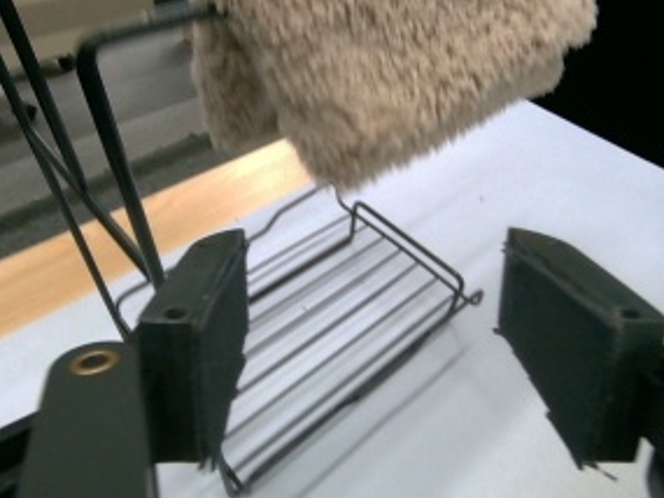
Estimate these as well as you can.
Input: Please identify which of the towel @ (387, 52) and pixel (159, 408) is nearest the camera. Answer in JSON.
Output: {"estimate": "pixel (159, 408)"}
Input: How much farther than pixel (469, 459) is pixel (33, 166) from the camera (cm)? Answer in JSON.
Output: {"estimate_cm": 111.4}
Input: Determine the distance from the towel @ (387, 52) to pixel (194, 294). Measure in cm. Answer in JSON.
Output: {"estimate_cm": 9.8}
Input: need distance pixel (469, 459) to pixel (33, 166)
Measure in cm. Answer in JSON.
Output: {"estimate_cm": 150.4}
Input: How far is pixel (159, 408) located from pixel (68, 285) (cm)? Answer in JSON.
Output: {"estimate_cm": 38.0}
